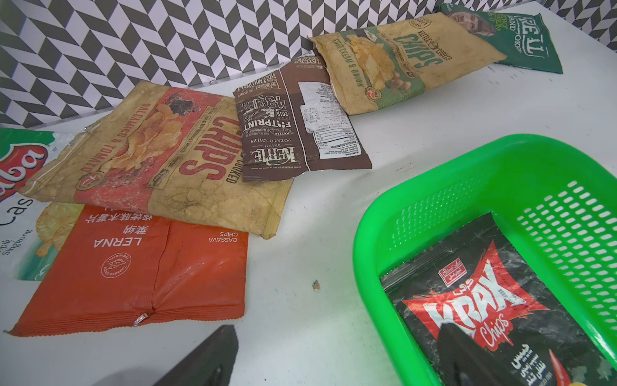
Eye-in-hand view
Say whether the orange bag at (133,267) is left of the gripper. Yes.
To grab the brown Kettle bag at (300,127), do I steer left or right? Left.
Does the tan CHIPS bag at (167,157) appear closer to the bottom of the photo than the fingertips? No.
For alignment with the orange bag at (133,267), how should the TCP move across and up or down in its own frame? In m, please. Left 0.195 meters / down 0.065 meters.
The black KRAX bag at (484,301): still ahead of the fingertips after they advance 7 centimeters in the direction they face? Yes.
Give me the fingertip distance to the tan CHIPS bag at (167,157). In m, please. Around 0.276 meters.
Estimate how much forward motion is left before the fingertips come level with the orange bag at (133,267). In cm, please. Around 10.7 centimeters.
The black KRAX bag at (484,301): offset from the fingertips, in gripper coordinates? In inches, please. Right 6.8 inches / down 4.2 inches / forward 4.1 inches.
